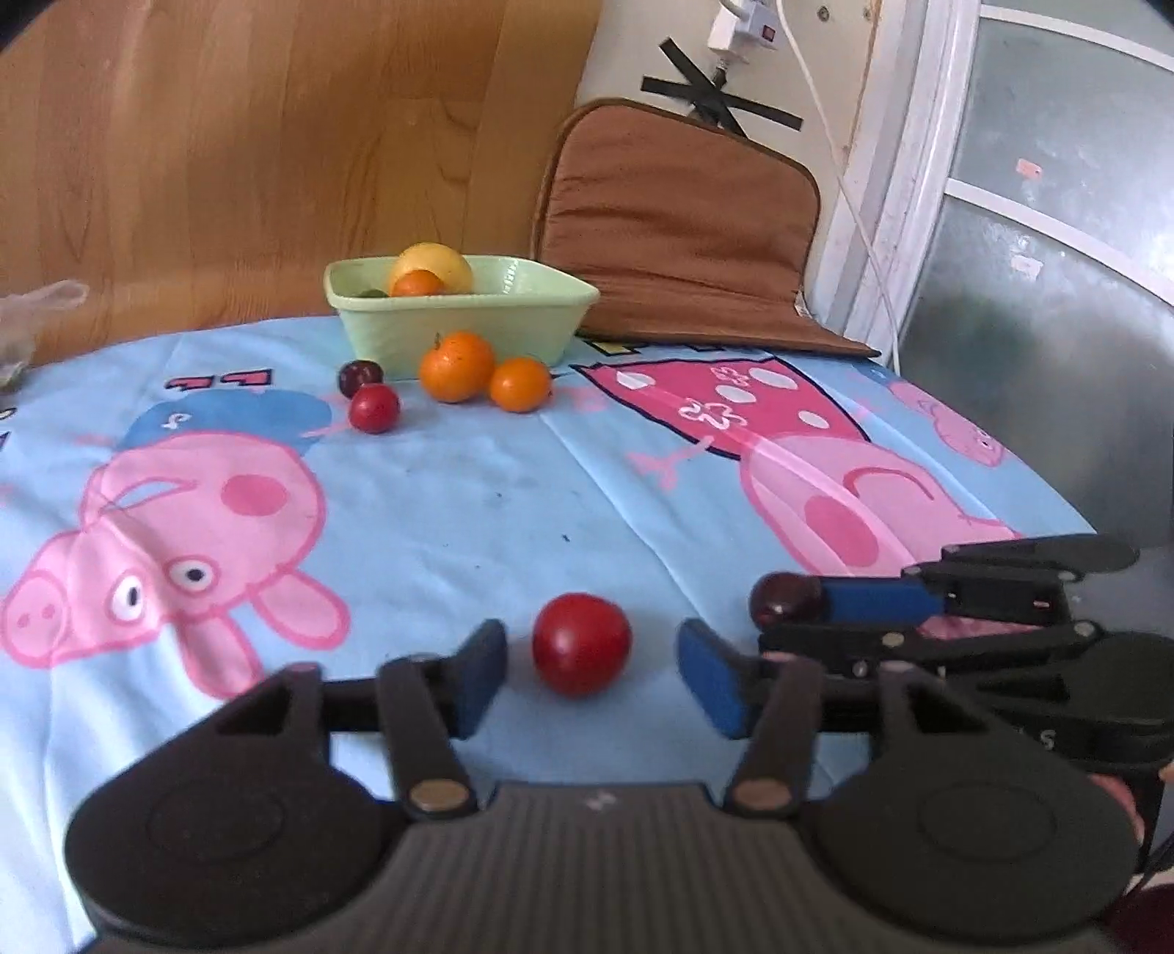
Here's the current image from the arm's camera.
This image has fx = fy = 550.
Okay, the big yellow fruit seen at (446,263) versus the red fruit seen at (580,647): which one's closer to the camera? red fruit
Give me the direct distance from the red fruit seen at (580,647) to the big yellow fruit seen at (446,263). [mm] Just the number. 315
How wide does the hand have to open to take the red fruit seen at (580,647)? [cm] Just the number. 2.8
